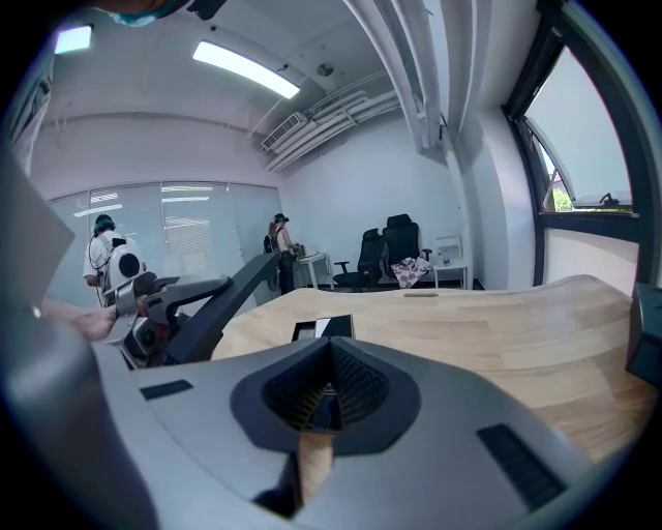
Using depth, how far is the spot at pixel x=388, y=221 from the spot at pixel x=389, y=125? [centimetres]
155.3cm

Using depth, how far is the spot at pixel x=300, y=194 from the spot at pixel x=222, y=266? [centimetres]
204.8cm

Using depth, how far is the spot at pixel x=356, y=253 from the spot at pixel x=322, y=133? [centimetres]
212.7cm

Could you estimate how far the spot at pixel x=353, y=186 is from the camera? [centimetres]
248.3cm

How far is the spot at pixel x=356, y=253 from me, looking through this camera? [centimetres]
271.4cm

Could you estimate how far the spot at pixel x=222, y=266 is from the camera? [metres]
2.264m

